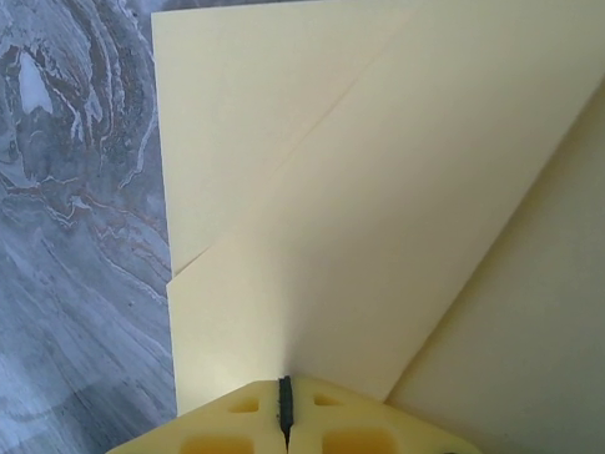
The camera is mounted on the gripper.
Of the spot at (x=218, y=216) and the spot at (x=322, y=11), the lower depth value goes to the spot at (x=322, y=11).
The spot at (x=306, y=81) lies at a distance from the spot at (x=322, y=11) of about one centimetre.
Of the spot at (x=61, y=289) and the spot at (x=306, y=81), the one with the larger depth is the spot at (x=61, y=289).
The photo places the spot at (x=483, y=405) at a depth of seven centimetres.
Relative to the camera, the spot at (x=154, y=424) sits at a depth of fourteen centimetres.
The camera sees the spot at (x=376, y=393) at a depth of eight centimetres.
